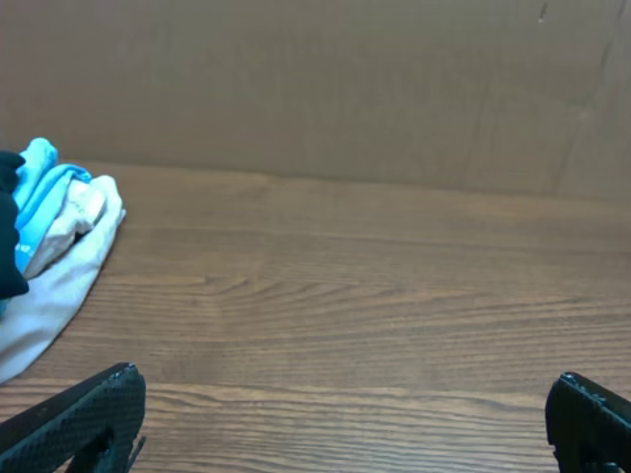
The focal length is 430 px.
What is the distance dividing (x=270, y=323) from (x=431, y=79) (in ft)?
1.261

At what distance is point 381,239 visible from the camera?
0.480m

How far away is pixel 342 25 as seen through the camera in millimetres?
517

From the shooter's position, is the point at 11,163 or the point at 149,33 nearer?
the point at 11,163

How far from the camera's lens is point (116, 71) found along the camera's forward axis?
0.558 meters

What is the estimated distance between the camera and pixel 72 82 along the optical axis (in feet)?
1.860

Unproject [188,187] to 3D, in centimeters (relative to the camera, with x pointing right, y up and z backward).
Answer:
(-16.3, 6.4, -56.8)

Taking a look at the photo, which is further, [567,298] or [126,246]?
[126,246]

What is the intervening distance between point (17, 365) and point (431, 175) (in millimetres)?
516

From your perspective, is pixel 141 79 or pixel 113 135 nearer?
pixel 141 79

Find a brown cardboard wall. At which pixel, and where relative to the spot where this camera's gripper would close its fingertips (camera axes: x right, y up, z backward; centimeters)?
[321, 79], offset (0.2, 23.6, -45.6)

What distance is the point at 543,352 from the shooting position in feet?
1.109

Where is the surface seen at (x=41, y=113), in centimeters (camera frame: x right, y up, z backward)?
(-36.0, 16.2, -59.1)

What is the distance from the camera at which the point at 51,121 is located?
1.953ft

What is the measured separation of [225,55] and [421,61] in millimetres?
246

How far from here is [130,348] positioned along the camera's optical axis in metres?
0.323

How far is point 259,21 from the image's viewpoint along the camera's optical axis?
520 millimetres

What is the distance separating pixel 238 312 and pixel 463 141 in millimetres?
402
